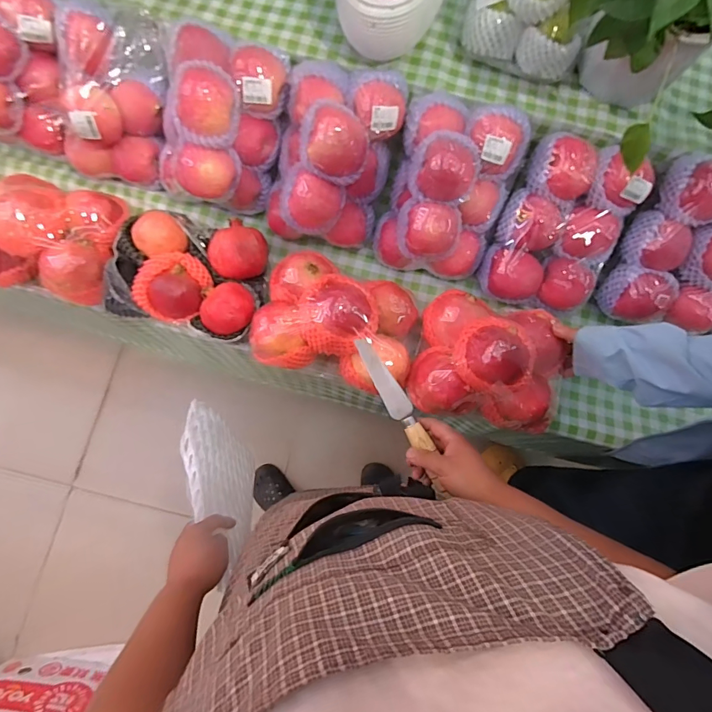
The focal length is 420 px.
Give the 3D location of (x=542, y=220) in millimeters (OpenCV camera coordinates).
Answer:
(285, -207, 635)

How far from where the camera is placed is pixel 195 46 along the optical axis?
21.93 inches

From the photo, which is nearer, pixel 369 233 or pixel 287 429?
pixel 369 233

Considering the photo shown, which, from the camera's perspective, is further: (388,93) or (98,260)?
(98,260)

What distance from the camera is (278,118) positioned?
646 millimetres

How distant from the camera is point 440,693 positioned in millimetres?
182

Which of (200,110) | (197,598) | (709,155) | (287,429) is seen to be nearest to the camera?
(197,598)

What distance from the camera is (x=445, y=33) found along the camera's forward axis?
2.019 ft

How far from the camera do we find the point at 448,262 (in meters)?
0.660

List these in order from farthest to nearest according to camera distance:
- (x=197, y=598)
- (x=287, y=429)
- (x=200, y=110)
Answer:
(x=287, y=429) > (x=200, y=110) > (x=197, y=598)

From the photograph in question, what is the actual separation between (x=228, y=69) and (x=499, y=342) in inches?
20.88

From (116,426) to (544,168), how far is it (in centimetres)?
145.2

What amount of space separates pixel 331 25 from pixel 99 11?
32.1cm

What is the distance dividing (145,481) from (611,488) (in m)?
1.411

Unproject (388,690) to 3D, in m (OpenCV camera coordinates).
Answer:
(0.014, 0.145, 0.181)

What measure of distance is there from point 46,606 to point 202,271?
1.305m

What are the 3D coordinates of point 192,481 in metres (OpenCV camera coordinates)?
(-0.237, 0.182, 0.603)

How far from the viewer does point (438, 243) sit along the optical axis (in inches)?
23.69

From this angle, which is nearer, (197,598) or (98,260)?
(197,598)

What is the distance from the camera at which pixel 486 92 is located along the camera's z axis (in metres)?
0.610

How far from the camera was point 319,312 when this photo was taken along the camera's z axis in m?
0.594

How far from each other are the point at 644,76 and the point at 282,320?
618 mm

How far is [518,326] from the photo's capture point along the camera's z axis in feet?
1.939
